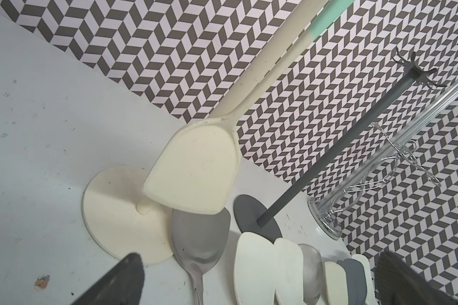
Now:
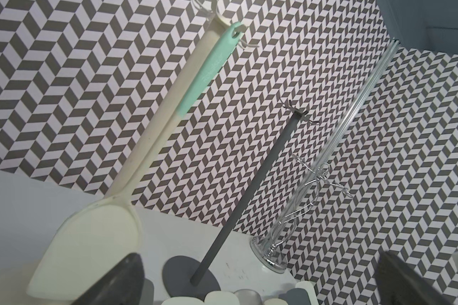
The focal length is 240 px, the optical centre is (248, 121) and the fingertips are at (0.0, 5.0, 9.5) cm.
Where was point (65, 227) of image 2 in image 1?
[177, 137]
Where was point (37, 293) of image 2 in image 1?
[149, 193]
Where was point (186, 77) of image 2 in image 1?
out of view
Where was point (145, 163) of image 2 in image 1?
[260, 87]
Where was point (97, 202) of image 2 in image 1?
[205, 120]
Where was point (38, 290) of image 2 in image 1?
[150, 191]
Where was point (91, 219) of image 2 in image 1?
[198, 136]
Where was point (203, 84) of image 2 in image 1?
out of view
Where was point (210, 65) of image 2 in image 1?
out of view
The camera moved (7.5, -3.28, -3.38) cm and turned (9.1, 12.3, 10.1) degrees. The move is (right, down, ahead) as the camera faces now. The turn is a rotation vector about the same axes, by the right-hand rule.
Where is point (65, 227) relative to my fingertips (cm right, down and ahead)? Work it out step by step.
In image 1: (177, 137)
Lens distortion: small
Corrected for the turn = (177, 137) rotated by (-9.1, -12.3, -10.1) degrees = (121, 198)
Shift in x = 121 - 65 = 56 px
Pixels from centre = 121 - 248 = -127 px
Depth = (focal length * move right - pixels from centre * move ahead) / shift = (240 * 7.5 - (-127) * (-3.38)) / 56 = (1800 - 429.26) / 56 = 1370.74 / 56 = 24.5 cm
Right of the camera: about -18.9 cm
Down from the camera: about 10.1 cm
From the fingertips = (right, down, depth) - fingertips = (-18.9, 10.1, 24.5) - (0.0, 5.0, 9.5) = (-18.9, 5.1, 15.0) cm
Between the fingers? no
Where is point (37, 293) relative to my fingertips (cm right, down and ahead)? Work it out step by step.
In image 1: (149, 193)
Lens distortion: small
Corrected for the turn = (149, 193) rotated by (-9.1, -12.3, -10.1) degrees = (93, 274)
Shift in x = 93 - 37 = 56 px
Pixels from centre = 93 - 248 = -155 px
Depth = (focal length * move right - pixels from centre * move ahead) / shift = (240 * 7.5 - (-155) * (-3.38)) / 56 = (1800 - 523.9) / 56 = 1276.1 / 56 = 22.8 cm
Right of the camera: about -20.3 cm
Down from the camera: about 15.2 cm
From the fingertips = (right, down, depth) - fingertips = (-20.3, 15.2, 22.8) - (0.0, 5.0, 9.5) = (-20.3, 10.2, 13.3) cm
Between the fingers? no
